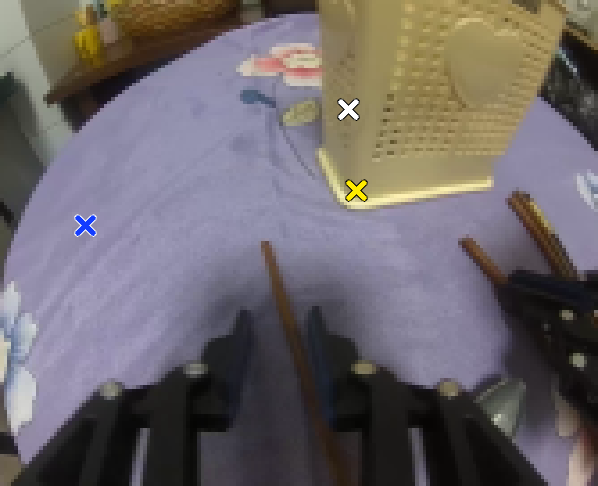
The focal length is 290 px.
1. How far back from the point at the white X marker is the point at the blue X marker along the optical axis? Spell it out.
four centimetres
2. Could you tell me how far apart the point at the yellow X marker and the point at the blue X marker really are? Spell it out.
eighteen centimetres
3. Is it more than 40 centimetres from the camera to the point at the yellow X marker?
no
